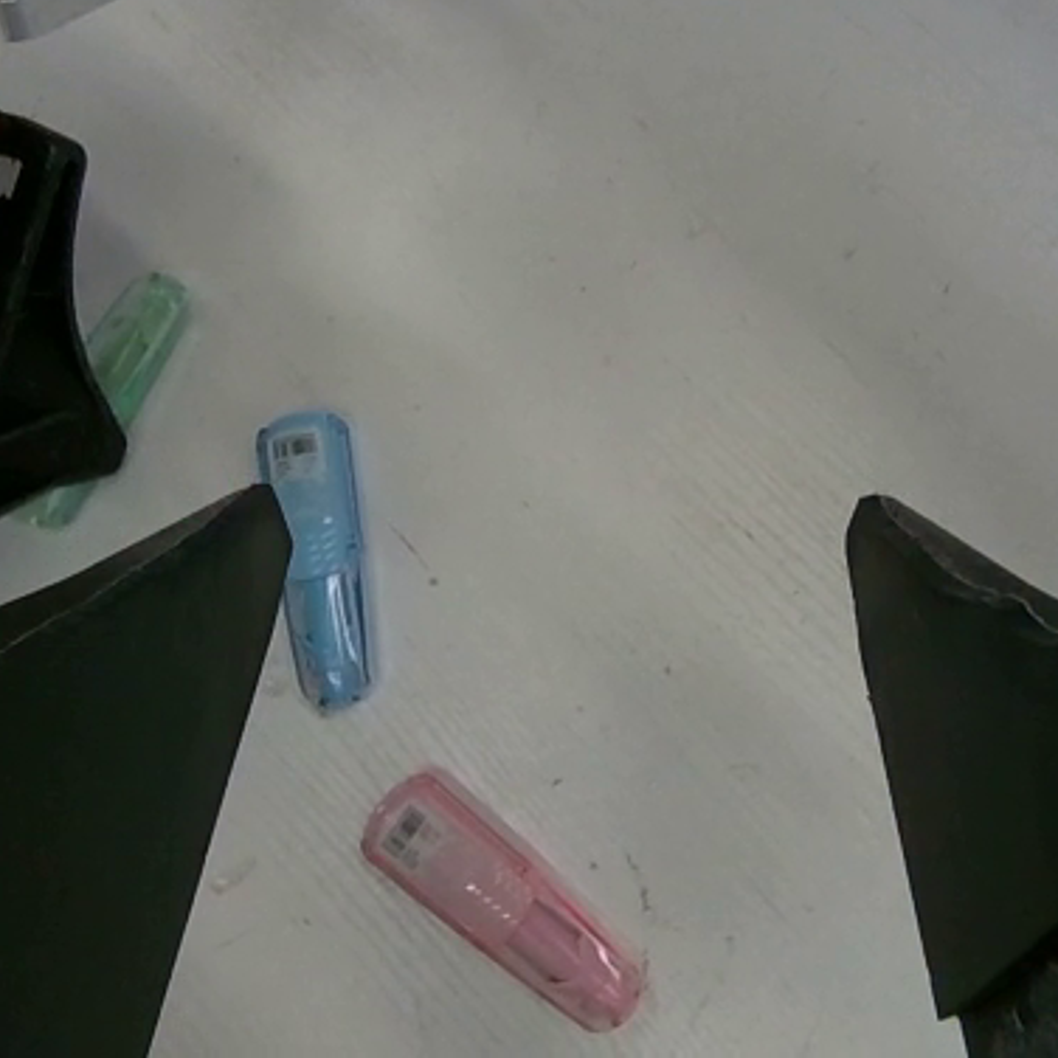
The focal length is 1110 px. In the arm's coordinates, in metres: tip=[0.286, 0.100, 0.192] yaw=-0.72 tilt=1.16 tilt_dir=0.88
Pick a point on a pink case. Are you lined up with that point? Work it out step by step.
Pink case: at (499, 899)
Going straight down, the gripper lands at: (627, 616)
Offset right in the image ~ -0.033 m
Offset up in the image ~ -0.074 m
Image right, in the arm's axes = (cos(yaw), sin(yaw)) = (cos(-0.72), sin(-0.72)) = (0.752, -0.659)
Image up, in the arm's axes = (-sin(yaw), cos(yaw)) = (0.659, 0.752)
Move = offset right * image right + offset up * image up = -0.033 * (0.752, -0.659) + (-0.074) * (0.659, 0.752) = (-0.074, -0.034) m
New position = tip + move = (0.286, 0.100) + (-0.074, -0.034) = (0.212, 0.066) m
Distance to move = sqrt((-0.074)**2 + (-0.034)**2) = 0.081 m
Lined up (within 0.02 m)? 0.081 >= 0.02, so no
